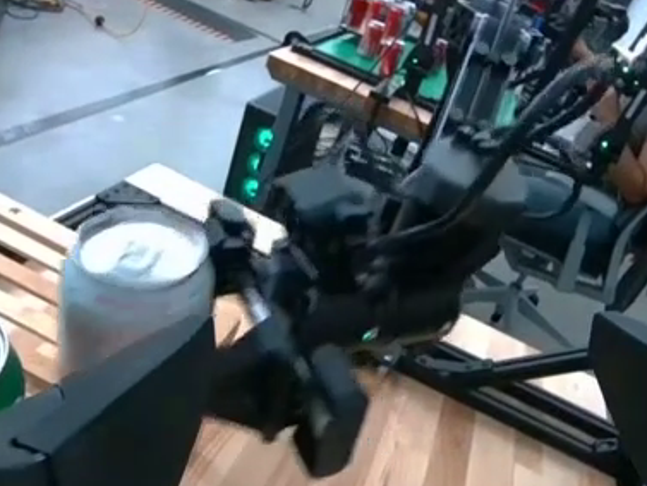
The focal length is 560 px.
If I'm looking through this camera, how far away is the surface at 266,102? 222.9 centimeters
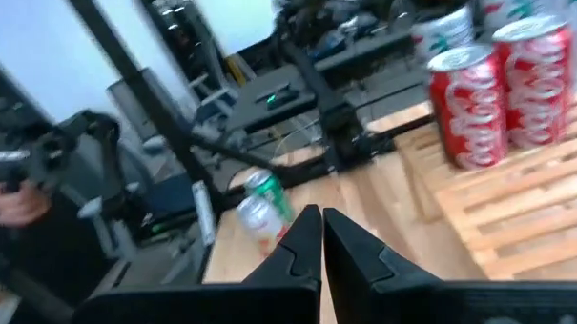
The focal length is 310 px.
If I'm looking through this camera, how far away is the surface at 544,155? 30.6 centimeters
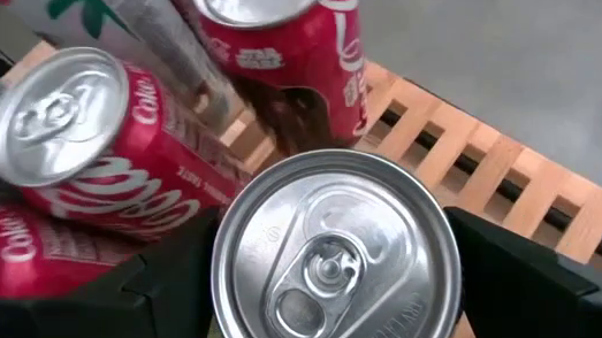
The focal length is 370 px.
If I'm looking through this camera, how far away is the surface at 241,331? 8.2 centimeters
